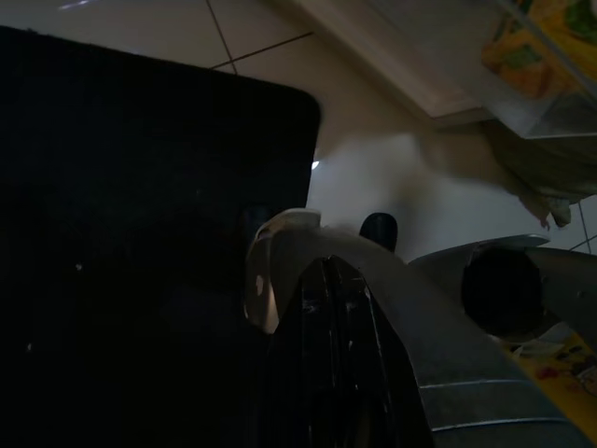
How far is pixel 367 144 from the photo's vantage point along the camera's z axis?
0.68m

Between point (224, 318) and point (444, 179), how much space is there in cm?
48.7

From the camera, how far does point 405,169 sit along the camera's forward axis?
0.70m

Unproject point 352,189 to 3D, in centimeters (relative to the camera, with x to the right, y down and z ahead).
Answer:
(9.8, -6.6, 69.1)

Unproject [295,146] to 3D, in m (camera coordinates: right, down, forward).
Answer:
(-0.006, -0.131, 0.626)

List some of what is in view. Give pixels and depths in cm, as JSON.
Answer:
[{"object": "floor tiles", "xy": [270, 65], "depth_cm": 62.0}]

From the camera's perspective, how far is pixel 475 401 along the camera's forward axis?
104mm

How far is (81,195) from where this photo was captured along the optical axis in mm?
556

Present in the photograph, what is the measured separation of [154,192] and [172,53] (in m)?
0.22

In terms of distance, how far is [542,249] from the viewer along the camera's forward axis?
34.7 cm

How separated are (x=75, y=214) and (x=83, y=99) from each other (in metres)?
0.17

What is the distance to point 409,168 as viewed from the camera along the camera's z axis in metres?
0.70

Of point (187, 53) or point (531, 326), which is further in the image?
point (187, 53)

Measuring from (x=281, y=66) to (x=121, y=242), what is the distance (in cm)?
38.5

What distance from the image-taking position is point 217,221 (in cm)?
61.5

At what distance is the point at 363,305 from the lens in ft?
0.28

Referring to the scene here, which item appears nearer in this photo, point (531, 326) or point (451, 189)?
point (531, 326)

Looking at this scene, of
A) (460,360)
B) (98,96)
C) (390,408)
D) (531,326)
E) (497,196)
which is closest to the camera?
(390,408)
